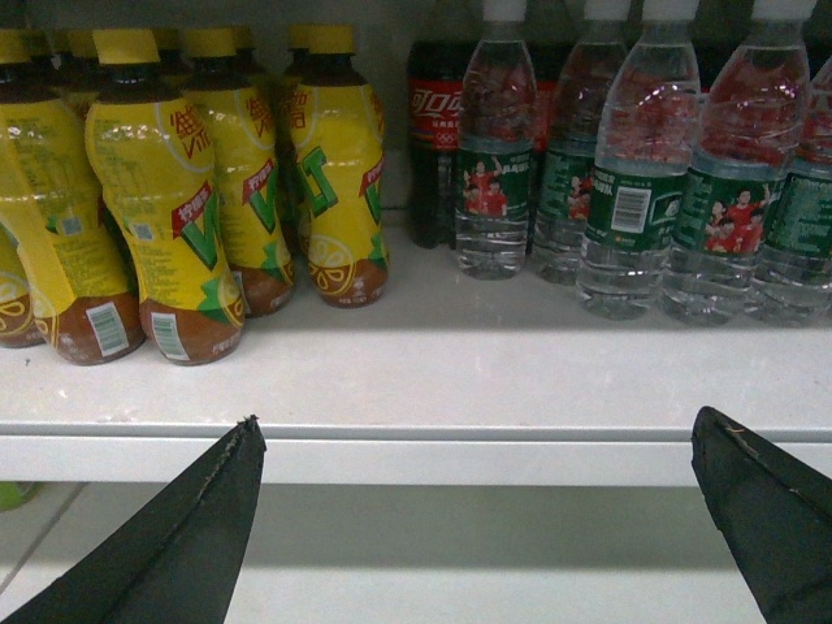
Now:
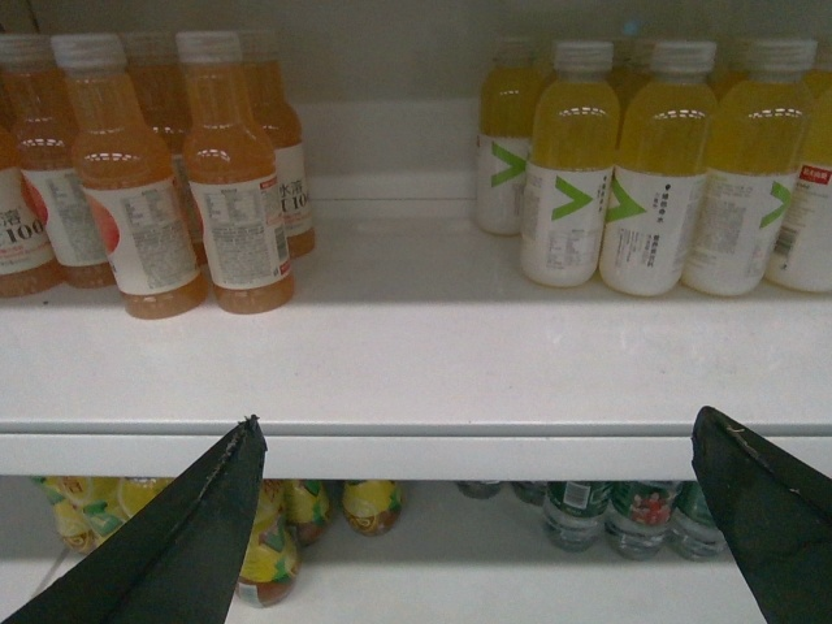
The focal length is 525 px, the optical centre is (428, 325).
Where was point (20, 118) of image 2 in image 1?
out of view
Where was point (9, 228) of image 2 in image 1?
out of view
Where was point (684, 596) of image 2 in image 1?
[778, 359]
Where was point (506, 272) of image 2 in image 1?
out of view
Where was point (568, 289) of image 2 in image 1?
out of view
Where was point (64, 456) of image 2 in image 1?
out of view
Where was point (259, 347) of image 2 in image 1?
out of view
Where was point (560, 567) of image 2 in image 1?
[604, 336]
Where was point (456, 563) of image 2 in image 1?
[463, 333]
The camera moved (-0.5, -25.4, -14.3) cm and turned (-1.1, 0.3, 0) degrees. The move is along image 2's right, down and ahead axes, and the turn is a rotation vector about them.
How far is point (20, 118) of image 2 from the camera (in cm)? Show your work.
In image 1: out of view, so can't triangulate
Estimated depth ~ 39.6 cm
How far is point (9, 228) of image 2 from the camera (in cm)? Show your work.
In image 1: out of view, so can't triangulate
Estimated depth ~ 41.5 cm
